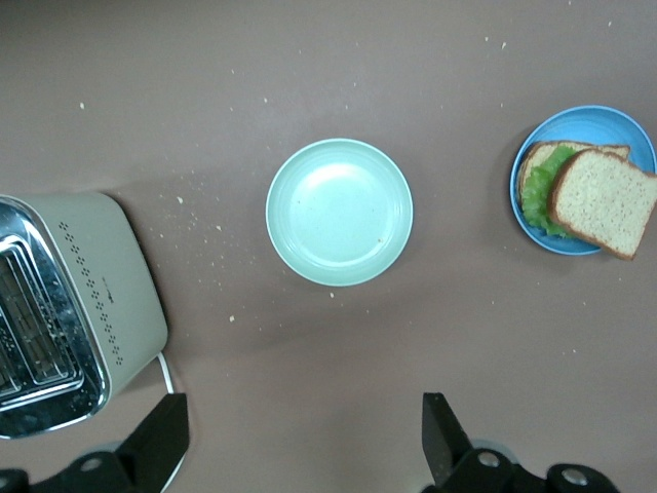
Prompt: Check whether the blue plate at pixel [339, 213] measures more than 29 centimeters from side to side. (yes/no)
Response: no

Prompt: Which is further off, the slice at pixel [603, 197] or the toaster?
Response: the slice

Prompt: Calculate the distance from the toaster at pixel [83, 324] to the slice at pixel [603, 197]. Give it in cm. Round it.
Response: approx. 61 centimeters

